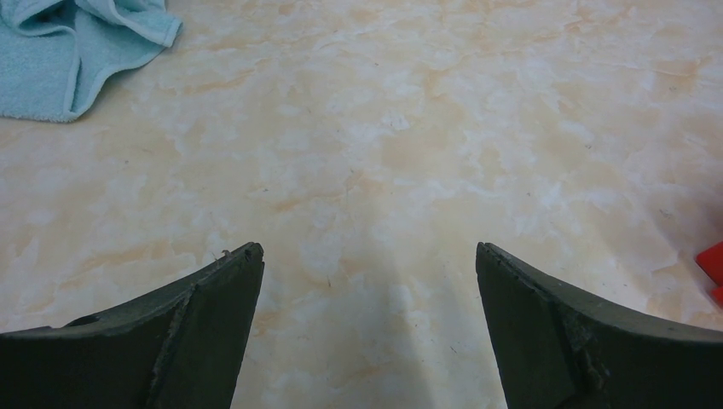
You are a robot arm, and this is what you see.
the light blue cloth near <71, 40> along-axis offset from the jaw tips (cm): 21.9
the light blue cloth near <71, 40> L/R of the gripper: left
